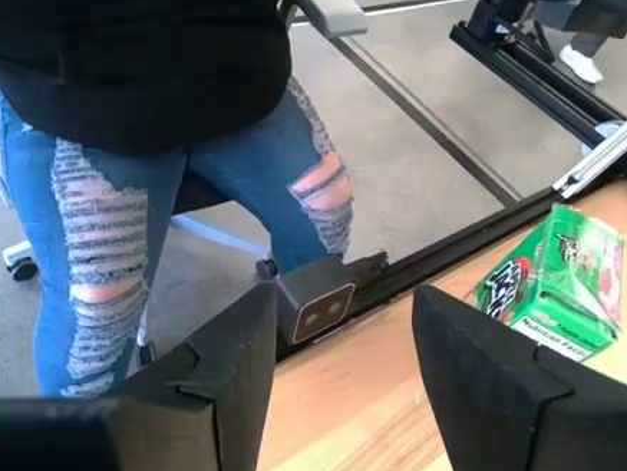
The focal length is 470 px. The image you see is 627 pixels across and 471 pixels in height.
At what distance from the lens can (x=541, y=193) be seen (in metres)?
0.468

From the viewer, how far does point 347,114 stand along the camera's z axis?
184.7 cm

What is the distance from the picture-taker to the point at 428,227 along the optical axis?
1529mm

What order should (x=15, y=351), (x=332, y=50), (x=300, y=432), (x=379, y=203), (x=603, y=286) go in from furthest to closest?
(x=332, y=50)
(x=379, y=203)
(x=15, y=351)
(x=300, y=432)
(x=603, y=286)

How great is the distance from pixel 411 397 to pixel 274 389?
0.090 m

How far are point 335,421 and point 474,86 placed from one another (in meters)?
2.187

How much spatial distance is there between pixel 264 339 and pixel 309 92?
6.242 feet

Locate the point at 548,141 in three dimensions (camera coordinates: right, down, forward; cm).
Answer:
(101.0, -40.5, 200.3)

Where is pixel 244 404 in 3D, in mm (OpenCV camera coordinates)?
(-11, 26, 73)

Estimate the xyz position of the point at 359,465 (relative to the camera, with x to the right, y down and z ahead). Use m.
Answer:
(0.027, 0.134, 0.274)

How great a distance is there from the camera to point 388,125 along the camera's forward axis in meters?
1.849

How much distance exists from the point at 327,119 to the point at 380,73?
47.8 centimetres

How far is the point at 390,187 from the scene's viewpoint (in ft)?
5.300

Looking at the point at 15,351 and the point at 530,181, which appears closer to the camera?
the point at 15,351

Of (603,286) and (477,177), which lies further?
(477,177)

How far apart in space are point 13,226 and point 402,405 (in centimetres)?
128.4

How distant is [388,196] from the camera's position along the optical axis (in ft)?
5.202

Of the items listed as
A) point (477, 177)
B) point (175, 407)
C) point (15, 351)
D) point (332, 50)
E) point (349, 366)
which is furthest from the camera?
point (332, 50)

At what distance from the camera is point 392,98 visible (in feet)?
6.495

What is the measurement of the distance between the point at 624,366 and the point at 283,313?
272 millimetres

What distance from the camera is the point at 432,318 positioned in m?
0.094

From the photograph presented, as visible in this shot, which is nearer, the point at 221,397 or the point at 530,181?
the point at 221,397

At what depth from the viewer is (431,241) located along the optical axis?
1488mm
